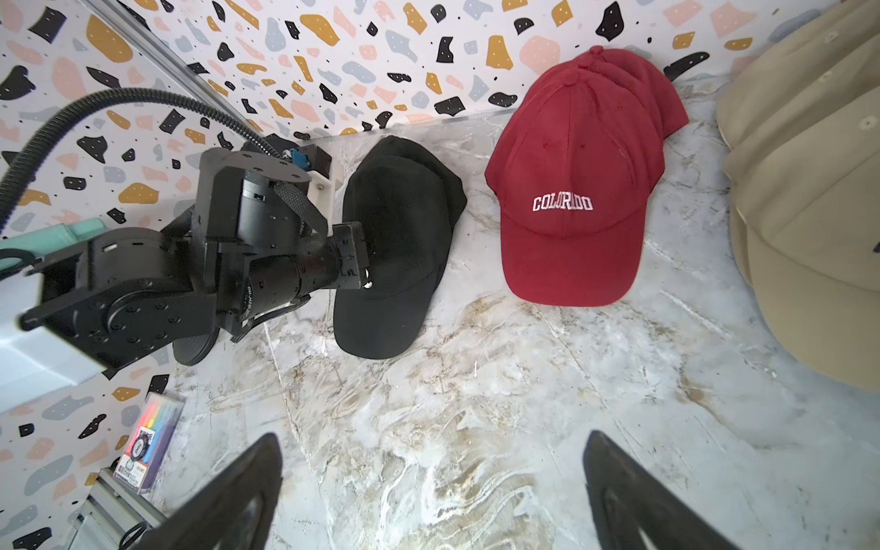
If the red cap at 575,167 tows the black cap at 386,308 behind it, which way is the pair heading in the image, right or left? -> right
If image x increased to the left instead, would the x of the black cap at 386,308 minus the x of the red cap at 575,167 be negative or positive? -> positive
